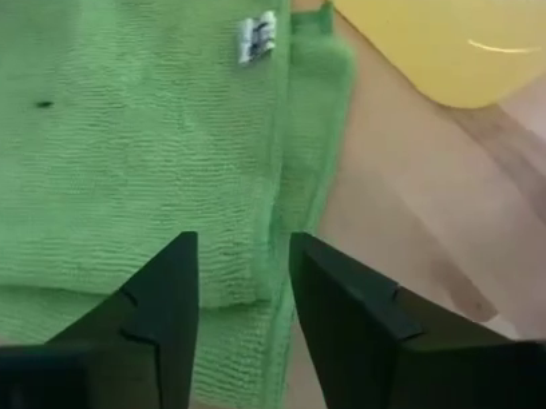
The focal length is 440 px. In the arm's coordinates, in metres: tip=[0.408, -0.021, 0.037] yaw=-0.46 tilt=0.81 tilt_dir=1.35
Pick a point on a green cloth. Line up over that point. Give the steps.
Green cloth: pixel (86, 137)
Where the gripper would land: (272, 276)
Error right in the picture ≈ -0.076 m
Error up in the picture ≈ 0.064 m
Picture right, in the arm's axes = (cos(yaw), sin(yaw)) = (cos(-0.46), sin(-0.46)) = (0.896, -0.444)
Picture up, in the arm's axes = (-sin(yaw), cos(yaw)) = (0.444, 0.896)
Move = error right * picture right + error up * picture up = -0.076 * (0.896, -0.444) + 0.064 * (0.444, 0.896) = (-0.040, 0.091) m
Goal = tip + move = (0.408, -0.021) + (-0.040, 0.091) = (0.368, 0.070) m
Distance to move = sqrt((-0.040)^2 + 0.091^2) = 0.099 m
Lined up before moving (within 0.02 m)? 0.099 >= 0.02, so no
